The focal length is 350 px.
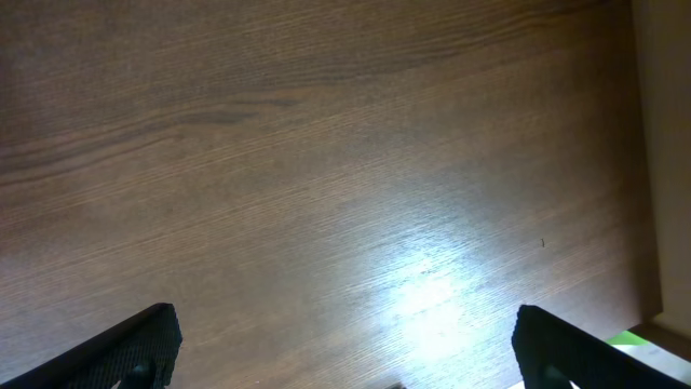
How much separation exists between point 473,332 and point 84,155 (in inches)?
16.23

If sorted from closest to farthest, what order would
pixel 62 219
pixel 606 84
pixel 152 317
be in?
pixel 152 317, pixel 62 219, pixel 606 84

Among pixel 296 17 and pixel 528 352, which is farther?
pixel 296 17

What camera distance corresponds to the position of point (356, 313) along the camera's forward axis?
1.153 ft

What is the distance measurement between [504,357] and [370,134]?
0.300 m

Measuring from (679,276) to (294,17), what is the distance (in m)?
0.528

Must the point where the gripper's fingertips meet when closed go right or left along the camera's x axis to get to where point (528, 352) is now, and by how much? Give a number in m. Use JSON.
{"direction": "right", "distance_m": 0.047}

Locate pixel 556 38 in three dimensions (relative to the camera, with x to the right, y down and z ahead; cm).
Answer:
(22.1, -16.0, 35.8)

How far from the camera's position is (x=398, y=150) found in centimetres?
33.7

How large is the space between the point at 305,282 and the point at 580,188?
12.68 inches

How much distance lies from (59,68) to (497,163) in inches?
15.59

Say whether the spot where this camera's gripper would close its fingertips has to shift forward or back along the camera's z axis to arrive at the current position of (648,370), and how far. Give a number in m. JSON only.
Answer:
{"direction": "back", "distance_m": 0.035}

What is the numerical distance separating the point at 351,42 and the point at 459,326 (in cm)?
31.2

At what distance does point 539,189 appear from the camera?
37.9 cm

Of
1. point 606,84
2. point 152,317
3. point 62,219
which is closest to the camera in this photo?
point 152,317

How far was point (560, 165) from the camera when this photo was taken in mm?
381

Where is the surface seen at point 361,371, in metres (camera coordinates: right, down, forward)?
(0.019, 0.185, 0.362)

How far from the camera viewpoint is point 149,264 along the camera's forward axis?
0.303 meters

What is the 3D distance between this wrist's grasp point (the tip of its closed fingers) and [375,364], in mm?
308

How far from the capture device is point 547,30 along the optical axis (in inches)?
13.96

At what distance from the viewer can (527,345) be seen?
0.290ft

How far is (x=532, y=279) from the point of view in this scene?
39.4 cm

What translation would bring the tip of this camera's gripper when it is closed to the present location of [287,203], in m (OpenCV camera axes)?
(-0.050, -0.025, 0.226)

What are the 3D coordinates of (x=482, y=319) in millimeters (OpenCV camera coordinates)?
(155, 140, 386)

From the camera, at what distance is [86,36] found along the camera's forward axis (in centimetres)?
26.9

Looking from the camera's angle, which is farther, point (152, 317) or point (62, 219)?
point (62, 219)
